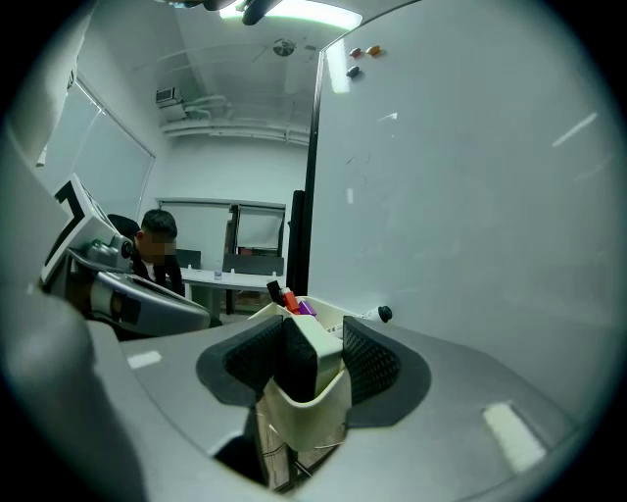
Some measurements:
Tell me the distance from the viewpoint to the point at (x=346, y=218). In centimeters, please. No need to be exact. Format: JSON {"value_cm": 17}
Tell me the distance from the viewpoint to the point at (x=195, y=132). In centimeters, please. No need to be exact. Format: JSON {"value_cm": 162}
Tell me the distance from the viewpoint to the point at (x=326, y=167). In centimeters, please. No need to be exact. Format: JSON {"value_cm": 21}
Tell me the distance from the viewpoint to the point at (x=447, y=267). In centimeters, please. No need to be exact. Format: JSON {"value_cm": 9}
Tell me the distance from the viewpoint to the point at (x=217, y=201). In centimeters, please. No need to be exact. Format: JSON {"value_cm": 197}
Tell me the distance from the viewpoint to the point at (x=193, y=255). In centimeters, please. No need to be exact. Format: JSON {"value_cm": 176}
